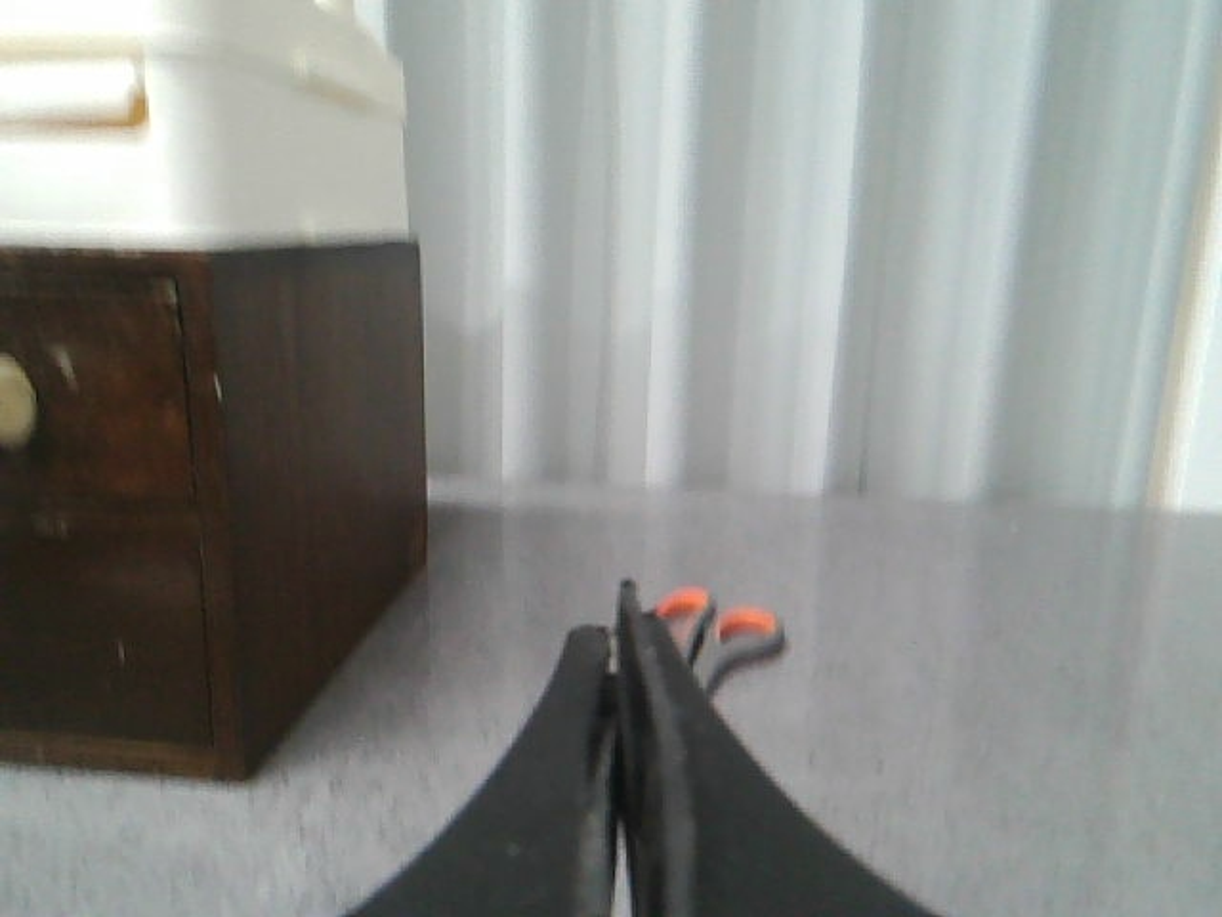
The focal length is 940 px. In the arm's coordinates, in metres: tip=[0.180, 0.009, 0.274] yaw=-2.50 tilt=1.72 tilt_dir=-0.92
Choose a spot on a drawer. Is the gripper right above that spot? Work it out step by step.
Drawer: pixel (100, 591)
Where the gripper would land: below the image
Error right in the image ≈ -0.204 m
Error up in the image ≈ 0.235 m
Image right, in the arm's axes = (cos(yaw), sin(yaw)) = (cos(-2.50), sin(-2.50)) = (-0.801, -0.598)
Image up, in the arm's axes = (-sin(yaw), cos(yaw)) = (0.598, -0.801)
Move = error right * image right + error up * image up = -0.204 * (-0.801, -0.598) + 0.235 * (0.598, -0.801) = (0.304, -0.066) m
Target = tip + move = (0.180, 0.009) + (0.304, -0.066) = (0.484, -0.057) m
Length of the move = sqrt(0.304^2 + (-0.066)^2) = 0.311 m
Lined up (within 0.02 m)? 0.311 >= 0.02, so no
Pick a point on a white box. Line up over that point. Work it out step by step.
White box: pixel (184, 123)
Where the gripper would land: below the image
Error right in the image ≈ -0.153 m
Error up in the image ≈ 0.239 m
Image right, in the arm's axes = (cos(yaw), sin(yaw)) = (cos(-2.50), sin(-2.50)) = (-0.801, -0.598)
Image up, in the arm's axes = (-sin(yaw), cos(yaw)) = (0.598, -0.801)
Move = error right * image right + error up * image up = -0.153 * (-0.801, -0.598) + 0.239 * (0.598, -0.801) = (0.265, -0.100) m
Target = tip + move = (0.180, 0.009) + (0.265, -0.100) = (0.445, -0.091) m
Length of the move = sqrt(0.265^2 + (-0.100)^2) = 0.283 m
Lined up already (within 0.02 m)? 0.283 >= 0.02, so no
